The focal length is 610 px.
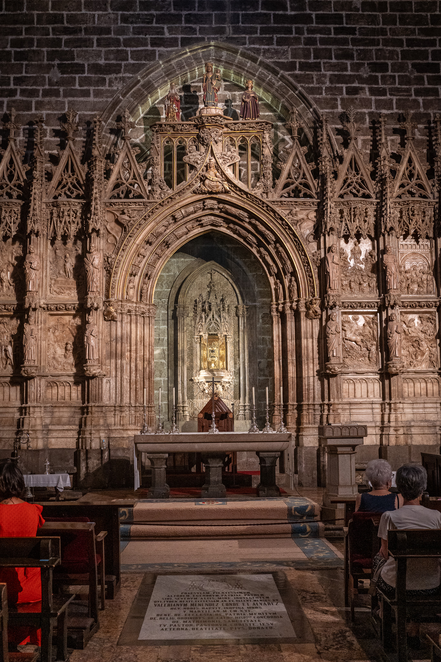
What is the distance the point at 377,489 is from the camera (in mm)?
6020

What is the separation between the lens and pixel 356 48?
1477cm

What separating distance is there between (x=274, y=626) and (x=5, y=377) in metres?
9.78

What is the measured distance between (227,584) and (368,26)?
13.6m

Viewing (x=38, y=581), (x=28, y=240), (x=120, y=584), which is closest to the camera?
(x=38, y=581)

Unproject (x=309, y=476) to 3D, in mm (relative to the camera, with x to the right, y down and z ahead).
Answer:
(1884, 3098, 12977)

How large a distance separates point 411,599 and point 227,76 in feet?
46.0

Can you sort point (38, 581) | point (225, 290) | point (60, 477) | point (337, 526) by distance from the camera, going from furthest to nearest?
point (225, 290), point (60, 477), point (337, 526), point (38, 581)

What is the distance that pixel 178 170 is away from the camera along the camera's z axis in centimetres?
1568

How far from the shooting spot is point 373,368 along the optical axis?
531 inches

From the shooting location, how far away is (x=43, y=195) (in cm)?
1354

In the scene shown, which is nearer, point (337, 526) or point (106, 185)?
point (337, 526)

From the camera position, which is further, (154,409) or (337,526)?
(154,409)

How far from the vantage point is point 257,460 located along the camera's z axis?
568 inches

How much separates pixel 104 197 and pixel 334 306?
566 cm

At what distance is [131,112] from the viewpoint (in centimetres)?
1475

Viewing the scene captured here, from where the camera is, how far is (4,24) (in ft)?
48.0

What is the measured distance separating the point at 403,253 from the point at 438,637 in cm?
1014

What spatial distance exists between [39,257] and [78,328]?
175cm

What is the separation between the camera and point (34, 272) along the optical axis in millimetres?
13109

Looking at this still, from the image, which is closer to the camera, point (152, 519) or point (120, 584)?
point (120, 584)

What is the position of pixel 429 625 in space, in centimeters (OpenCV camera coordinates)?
(178, 252, 520)

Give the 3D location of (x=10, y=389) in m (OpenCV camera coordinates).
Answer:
(-4.61, 1.29, 13.35)
